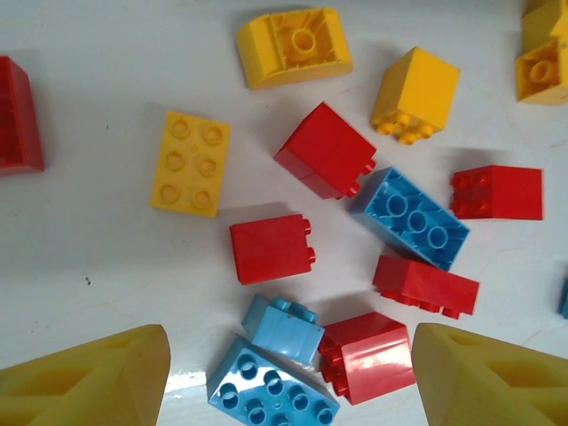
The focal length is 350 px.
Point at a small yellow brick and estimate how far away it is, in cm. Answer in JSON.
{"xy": [419, 84], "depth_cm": 19.1}
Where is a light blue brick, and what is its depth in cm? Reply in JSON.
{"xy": [279, 326], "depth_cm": 16.5}
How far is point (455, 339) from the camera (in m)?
0.08
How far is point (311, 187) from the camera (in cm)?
20.0
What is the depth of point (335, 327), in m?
0.20
